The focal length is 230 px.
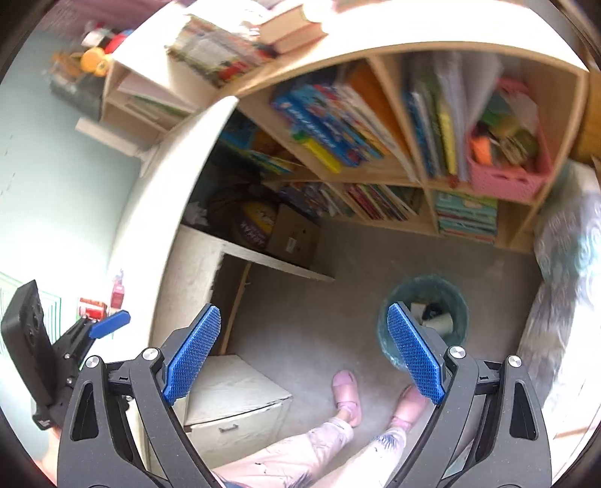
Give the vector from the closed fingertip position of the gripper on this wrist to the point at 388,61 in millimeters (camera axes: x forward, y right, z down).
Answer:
(95, 115, -286)

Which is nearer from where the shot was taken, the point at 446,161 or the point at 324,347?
the point at 446,161

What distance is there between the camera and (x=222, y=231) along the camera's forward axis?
0.884 m

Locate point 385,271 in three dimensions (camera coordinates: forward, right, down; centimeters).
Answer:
(85.0, 31.8, 10.4)

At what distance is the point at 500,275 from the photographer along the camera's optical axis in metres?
0.583

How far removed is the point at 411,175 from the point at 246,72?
41.1cm

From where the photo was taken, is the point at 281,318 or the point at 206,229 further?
the point at 281,318

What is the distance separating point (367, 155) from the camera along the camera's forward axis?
564mm

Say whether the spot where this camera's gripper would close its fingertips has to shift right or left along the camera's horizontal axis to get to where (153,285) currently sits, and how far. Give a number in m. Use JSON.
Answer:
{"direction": "left", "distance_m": 0.230}

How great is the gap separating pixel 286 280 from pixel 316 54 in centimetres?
97.1

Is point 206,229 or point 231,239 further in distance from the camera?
point 231,239

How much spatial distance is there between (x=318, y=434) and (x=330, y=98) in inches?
35.39

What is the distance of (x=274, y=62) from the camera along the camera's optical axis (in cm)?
31.7

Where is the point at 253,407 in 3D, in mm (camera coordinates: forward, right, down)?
(718, -195, 635)

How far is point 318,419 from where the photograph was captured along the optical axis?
79.0cm

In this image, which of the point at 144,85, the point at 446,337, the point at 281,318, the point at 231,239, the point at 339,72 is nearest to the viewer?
the point at 339,72

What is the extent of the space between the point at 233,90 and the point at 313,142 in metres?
0.240

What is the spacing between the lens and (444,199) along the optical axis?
569 millimetres

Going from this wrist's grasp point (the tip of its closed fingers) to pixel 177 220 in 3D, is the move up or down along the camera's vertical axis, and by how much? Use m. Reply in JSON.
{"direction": "up", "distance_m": 0.074}

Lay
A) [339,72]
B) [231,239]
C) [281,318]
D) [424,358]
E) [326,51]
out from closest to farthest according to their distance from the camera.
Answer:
[424,358]
[326,51]
[339,72]
[231,239]
[281,318]

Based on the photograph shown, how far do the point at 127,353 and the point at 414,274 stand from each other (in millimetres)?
893

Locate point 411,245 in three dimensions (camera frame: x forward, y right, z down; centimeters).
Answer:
(81.6, 41.4, 0.3)

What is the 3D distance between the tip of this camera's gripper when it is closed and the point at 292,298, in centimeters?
95.1

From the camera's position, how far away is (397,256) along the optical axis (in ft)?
2.748

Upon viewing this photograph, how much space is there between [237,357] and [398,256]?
0.969 m

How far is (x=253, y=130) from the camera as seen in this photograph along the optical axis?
633 millimetres

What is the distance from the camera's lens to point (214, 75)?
1.300 feet
